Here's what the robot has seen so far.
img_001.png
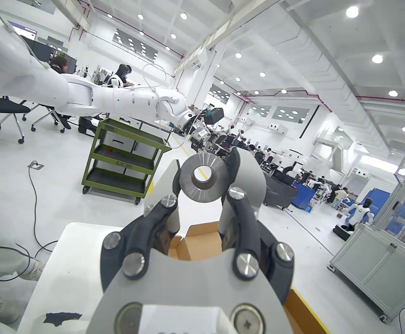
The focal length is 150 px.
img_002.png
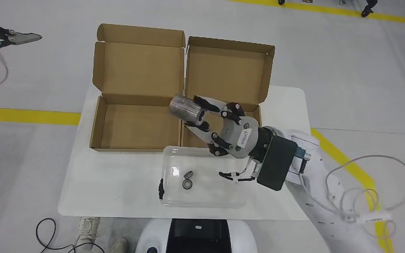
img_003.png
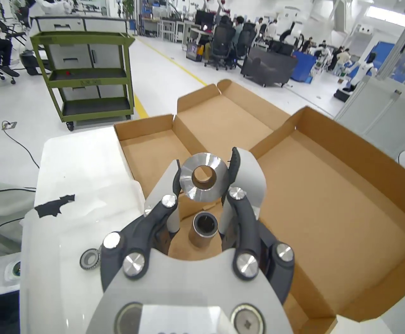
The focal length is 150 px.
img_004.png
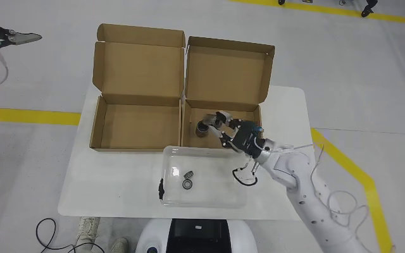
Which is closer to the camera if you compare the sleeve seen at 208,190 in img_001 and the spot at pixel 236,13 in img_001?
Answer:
sleeve seen at 208,190 in img_001
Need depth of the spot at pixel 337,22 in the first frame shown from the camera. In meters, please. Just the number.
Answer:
2.45
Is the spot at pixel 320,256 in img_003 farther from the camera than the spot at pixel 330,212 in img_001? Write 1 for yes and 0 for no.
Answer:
0
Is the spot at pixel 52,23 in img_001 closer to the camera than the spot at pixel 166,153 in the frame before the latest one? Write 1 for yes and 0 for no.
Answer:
0
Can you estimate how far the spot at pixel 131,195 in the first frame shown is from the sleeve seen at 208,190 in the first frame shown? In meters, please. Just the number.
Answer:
1.69
